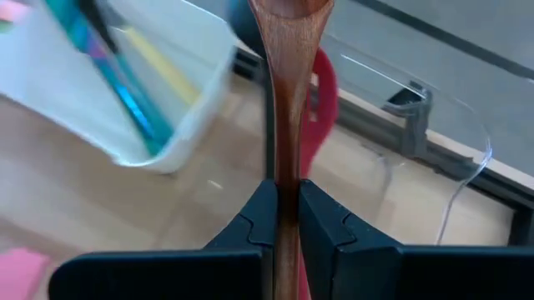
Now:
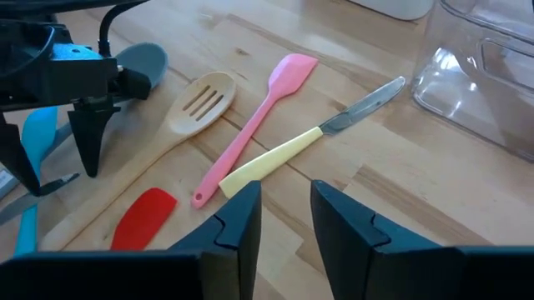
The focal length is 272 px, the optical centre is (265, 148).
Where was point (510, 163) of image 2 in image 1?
out of view
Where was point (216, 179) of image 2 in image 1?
out of view
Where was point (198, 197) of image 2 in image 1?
out of view
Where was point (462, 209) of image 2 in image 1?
out of view
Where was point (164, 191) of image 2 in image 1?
out of view
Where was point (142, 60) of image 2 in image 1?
out of view
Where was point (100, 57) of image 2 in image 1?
moved
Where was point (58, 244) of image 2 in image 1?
out of view
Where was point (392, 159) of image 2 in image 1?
out of view
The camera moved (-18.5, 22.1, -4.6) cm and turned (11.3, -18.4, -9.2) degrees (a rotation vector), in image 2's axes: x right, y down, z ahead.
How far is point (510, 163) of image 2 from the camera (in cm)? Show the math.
Same point in image 1: out of view, so can't triangulate
Estimated depth ≈ 22.4 cm
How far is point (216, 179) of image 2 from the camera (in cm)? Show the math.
Same point in image 1: out of view, so can't triangulate
Estimated depth ≈ 25.5 cm
